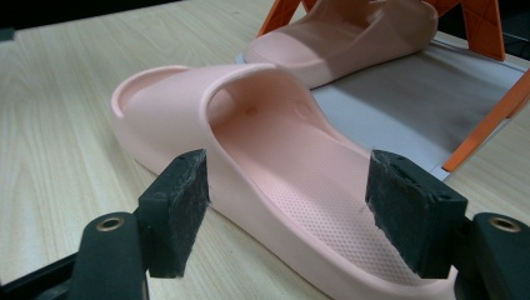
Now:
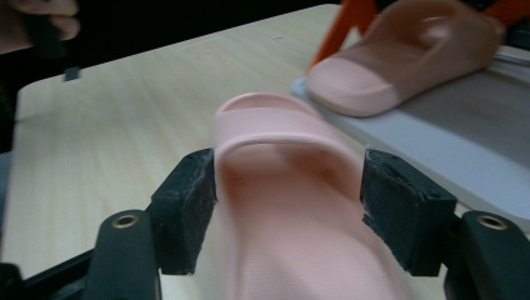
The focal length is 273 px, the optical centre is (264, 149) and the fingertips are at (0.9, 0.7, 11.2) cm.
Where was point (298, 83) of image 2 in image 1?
[240, 55]
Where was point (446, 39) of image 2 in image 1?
[380, 20]
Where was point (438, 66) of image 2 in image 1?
[372, 46]
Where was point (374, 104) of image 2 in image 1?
[308, 78]
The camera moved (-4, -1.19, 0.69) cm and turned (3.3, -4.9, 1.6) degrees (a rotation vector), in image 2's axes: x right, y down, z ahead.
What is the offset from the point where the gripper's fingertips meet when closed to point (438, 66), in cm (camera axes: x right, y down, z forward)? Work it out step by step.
Match in image 1: (372, 46)
Lens distortion: small
With the camera's turn undone = (372, 46) rotated by (-3.3, 4.9, -1.6) degrees = (395, 57)
Disparity in x = 395 - 438 = -43 px
Pixels from centre = 395 - 264 = 131 px
Depth = (focal length * move right - pixels from centre * move ahead) / disparity = (273 * (-4) - 131 * 0.69) / (-43) = (-1092 - 90.39) / (-43) = -1182.39 / (-43) = 27.5 cm
Right of the camera ≈ 17.7 cm
Down from the camera ≈ -8.4 cm
Offset = (right, down, depth) - fingertips = (17.7, -8.4, 27.5) - (0.9, 0.7, 11.2) = (16.8, -9.1, 16.3) cm
Between the fingers? no
